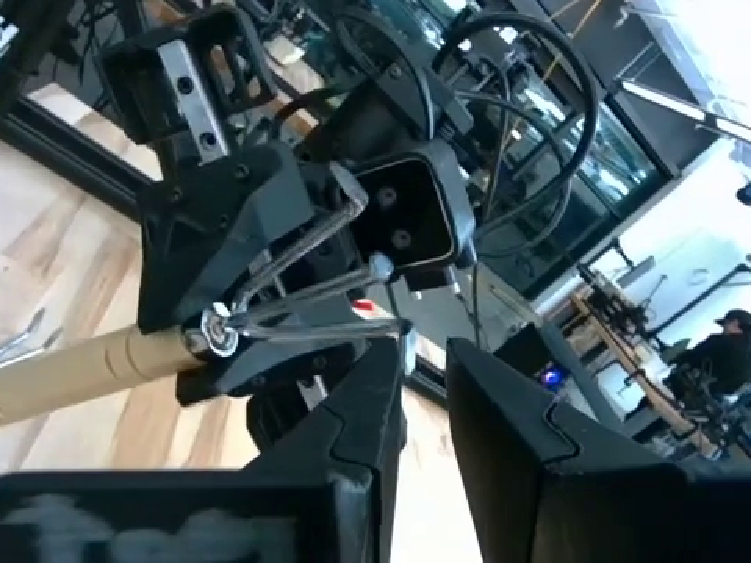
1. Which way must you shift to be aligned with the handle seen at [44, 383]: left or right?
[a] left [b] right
[a]
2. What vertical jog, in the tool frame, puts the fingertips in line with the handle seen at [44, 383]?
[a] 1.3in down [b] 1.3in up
[a]
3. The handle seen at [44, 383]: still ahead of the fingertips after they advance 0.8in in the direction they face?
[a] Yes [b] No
[a]
